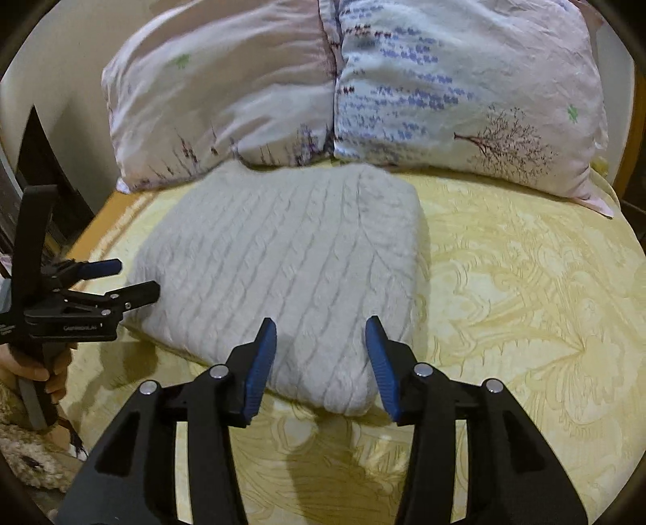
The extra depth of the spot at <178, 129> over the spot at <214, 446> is 26 cm.
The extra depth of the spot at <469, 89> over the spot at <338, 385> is 7 cm.
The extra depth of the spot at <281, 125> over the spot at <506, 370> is 16 cm.
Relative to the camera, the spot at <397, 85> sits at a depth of 22 cm.
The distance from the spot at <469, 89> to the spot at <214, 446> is 32 cm.
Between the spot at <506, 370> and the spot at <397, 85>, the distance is 29 cm.
